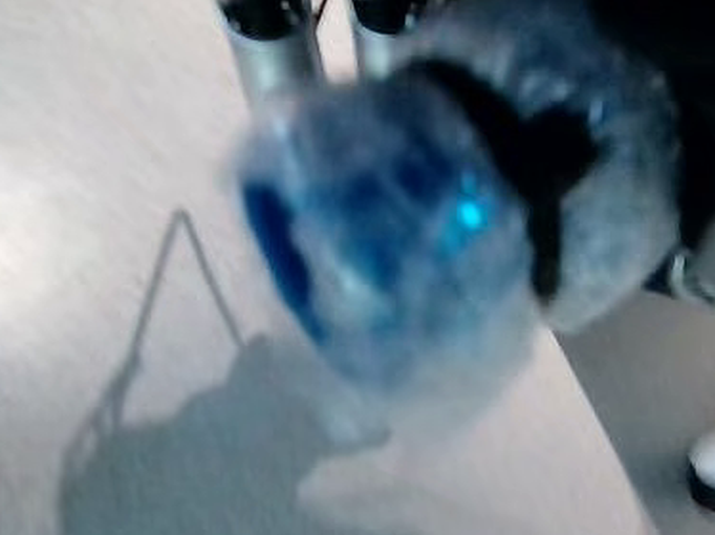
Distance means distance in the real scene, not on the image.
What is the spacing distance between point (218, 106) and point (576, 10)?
0.38 meters

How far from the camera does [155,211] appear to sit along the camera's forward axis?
0.40 metres

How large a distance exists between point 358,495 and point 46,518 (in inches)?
6.83

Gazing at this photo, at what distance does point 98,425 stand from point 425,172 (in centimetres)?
34.0

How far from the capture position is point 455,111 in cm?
7.7

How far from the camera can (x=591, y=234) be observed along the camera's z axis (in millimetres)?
80

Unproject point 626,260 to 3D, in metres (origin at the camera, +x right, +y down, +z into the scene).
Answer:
(0.039, -0.001, 0.083)

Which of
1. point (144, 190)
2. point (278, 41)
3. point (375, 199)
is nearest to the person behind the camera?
point (375, 199)

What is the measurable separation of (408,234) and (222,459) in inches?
13.34

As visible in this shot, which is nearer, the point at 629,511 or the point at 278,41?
the point at 278,41

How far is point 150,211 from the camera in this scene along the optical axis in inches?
15.63

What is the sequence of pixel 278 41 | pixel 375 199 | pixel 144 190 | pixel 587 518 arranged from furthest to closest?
pixel 587 518 > pixel 144 190 > pixel 278 41 > pixel 375 199

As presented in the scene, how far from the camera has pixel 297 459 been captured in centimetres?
39.1

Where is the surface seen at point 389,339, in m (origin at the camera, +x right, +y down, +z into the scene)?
(0.004, 0.009, 0.078)

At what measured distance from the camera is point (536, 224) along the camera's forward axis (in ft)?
0.25

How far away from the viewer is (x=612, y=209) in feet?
0.26

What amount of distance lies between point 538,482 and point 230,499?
23.4cm

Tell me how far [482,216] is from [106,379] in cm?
34.1

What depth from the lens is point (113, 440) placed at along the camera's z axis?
36.1 cm

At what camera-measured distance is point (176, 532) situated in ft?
1.18

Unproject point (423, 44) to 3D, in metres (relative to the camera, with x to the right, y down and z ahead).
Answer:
(0.010, -0.030, 0.087)

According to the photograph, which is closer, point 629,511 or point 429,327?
point 429,327

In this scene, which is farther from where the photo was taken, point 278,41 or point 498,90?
point 278,41
